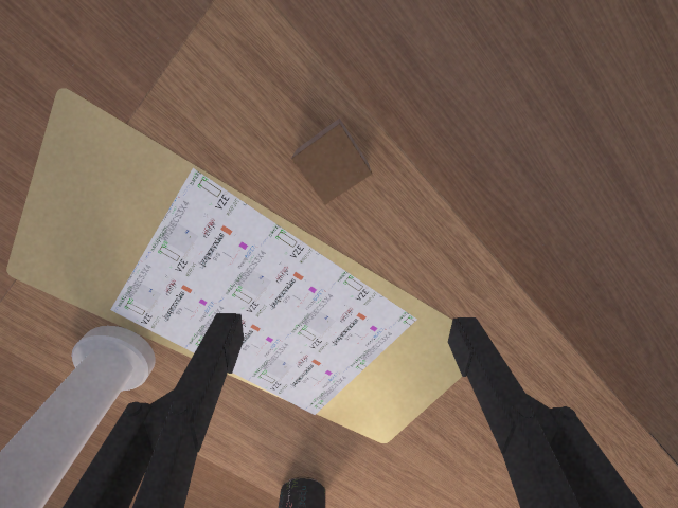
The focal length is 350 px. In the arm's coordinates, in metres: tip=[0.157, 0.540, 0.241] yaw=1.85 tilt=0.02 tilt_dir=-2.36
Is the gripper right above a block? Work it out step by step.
Block: pixel (332, 162)
Going straight down, the gripper lands at: (341, 201)
Error right in the image ≈ -0.011 m
Error up in the image ≈ 0.049 m
Image right, in the arm's axes = (cos(yaw), sin(yaw)) = (cos(1.85), sin(1.85)) = (-0.276, 0.961)
Image up, in the arm's axes = (-sin(yaw), cos(yaw)) = (-0.961, -0.276)
Move = error right * image right + error up * image up = -0.011 * (-0.276, 0.961) + 0.049 * (-0.961, -0.276) = (-0.044, -0.024) m
Goal = tip + move = (0.157, 0.540) + (-0.044, -0.024) = (0.113, 0.516) m
Length of the move = sqrt((-0.044)^2 + (-0.024)^2) = 0.050 m
Lined up (within 0.02 m)? 0.050 >= 0.02, so no
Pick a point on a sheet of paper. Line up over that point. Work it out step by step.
Sheet of paper: pixel (265, 283)
Going straight down, the gripper lands at: (341, 201)
Error right in the image ≈ -0.083 m
Error up in the image ≈ -0.099 m
Image right, in the arm's axes = (cos(yaw), sin(yaw)) = (cos(1.85), sin(1.85)) = (-0.276, 0.961)
Image up, in the arm's axes = (-sin(yaw), cos(yaw)) = (-0.961, -0.276)
Move = error right * image right + error up * image up = -0.083 * (-0.276, 0.961) + (-0.099) * (-0.961, -0.276) = (0.118, -0.052) m
Goal = tip + move = (0.157, 0.540) + (0.118, -0.052) = (0.275, 0.488) m
Length of the move = sqrt(0.118^2 + (-0.052)^2) = 0.129 m
Lined up before the move (within 0.02 m)? 0.129 >= 0.02, so no
